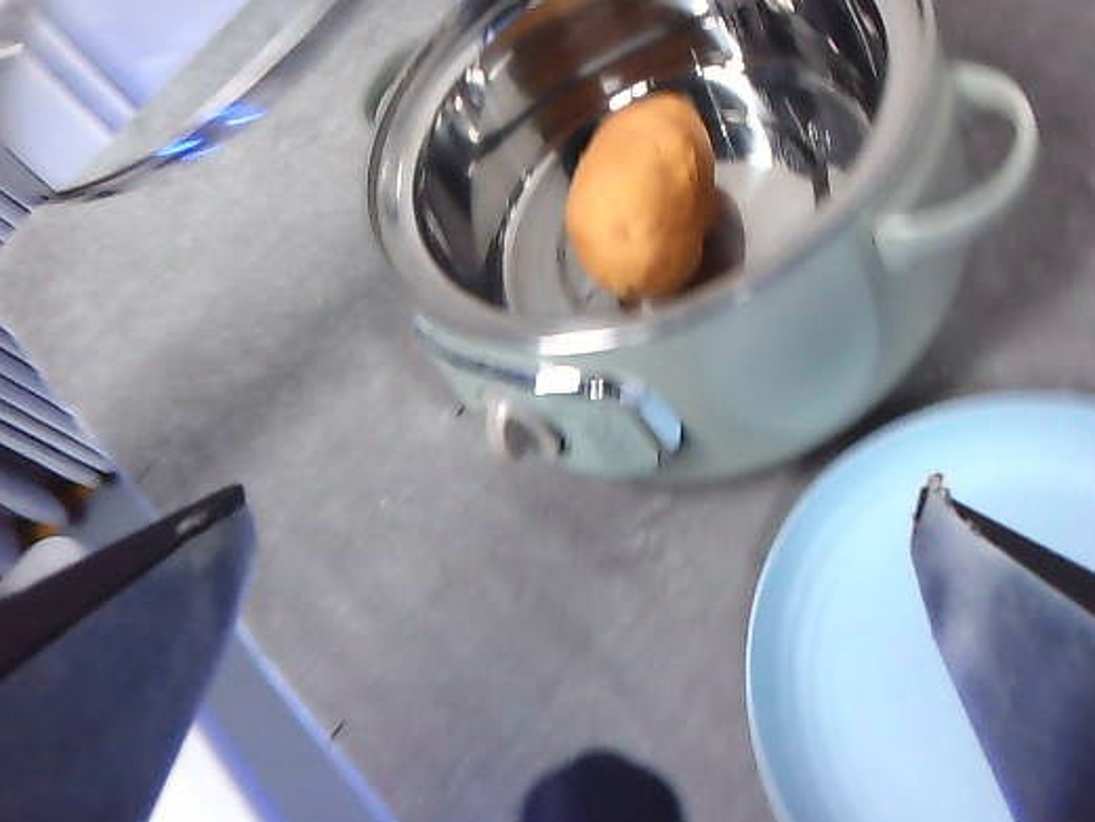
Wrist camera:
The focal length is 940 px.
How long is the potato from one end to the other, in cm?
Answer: 9.4 cm.
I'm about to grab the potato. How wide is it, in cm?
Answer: 6.7 cm.
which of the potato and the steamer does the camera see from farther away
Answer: The potato.
